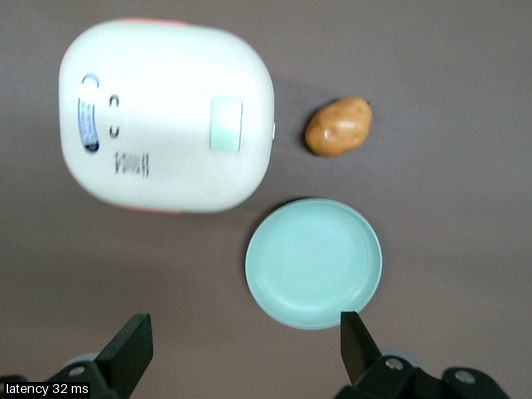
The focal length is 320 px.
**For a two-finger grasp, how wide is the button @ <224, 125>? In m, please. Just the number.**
0.026

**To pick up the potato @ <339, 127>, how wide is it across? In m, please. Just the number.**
0.090

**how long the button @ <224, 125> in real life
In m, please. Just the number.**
0.045

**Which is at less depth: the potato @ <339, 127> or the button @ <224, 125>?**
button

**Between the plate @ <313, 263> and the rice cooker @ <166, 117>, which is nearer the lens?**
rice cooker

